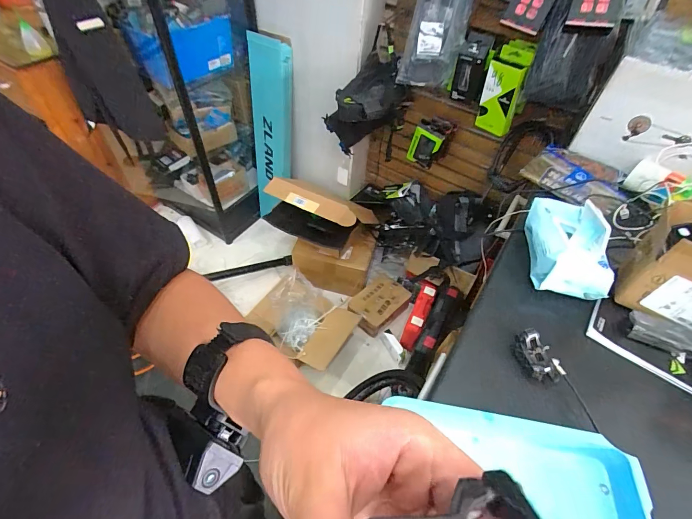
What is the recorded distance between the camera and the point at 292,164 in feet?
5.470

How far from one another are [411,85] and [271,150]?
2.274 ft

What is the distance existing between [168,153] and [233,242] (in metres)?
0.510

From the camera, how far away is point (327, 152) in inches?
58.47

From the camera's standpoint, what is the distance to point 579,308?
2.064 ft

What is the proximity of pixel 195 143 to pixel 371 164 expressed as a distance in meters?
0.755

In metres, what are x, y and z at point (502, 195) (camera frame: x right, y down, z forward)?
(0.575, -0.236, 1.310)

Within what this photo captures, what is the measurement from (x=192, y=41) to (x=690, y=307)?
1459 mm

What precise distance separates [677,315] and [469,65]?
869 millimetres

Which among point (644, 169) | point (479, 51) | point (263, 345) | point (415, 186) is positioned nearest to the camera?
point (263, 345)

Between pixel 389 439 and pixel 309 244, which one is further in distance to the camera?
pixel 309 244

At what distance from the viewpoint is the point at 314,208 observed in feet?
4.563

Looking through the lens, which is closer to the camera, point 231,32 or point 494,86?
point 494,86

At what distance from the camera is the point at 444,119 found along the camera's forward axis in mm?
1301

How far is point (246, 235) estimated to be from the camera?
70.15 inches

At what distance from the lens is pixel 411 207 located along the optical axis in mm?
1589

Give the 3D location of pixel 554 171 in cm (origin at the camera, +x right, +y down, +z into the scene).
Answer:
(49.1, -20.8, 84.4)

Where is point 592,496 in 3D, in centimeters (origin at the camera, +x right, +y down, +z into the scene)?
(31.3, 30.2, 45.5)

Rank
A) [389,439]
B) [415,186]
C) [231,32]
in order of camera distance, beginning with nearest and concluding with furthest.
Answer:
[389,439]
[231,32]
[415,186]

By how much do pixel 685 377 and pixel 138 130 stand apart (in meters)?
1.867

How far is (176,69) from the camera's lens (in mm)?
1182

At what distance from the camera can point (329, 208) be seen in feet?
4.481
